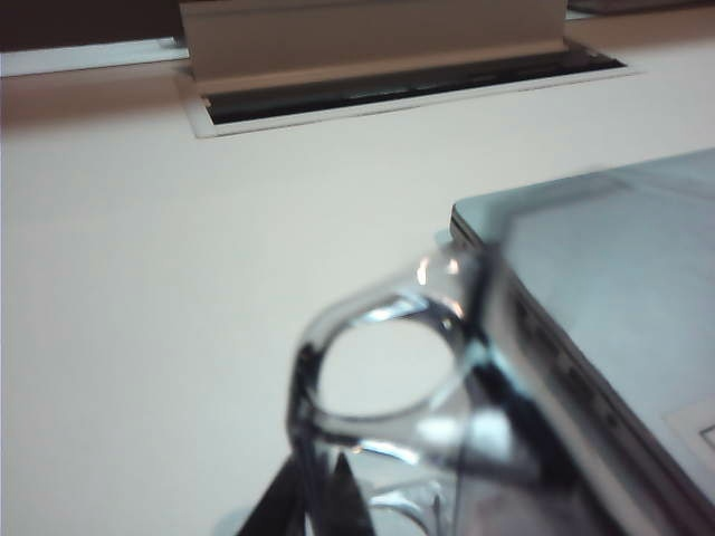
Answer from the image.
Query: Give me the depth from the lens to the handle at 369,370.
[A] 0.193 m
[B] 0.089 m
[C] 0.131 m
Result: [A]
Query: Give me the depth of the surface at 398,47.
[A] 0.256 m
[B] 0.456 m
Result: [B]
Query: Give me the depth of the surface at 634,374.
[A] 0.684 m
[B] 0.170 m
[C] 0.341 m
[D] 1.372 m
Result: [B]
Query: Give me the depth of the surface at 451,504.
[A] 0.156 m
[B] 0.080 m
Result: [A]
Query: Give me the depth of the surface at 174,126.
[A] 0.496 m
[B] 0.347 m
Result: [B]
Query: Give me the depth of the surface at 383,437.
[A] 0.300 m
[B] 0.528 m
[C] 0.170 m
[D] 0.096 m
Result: [C]
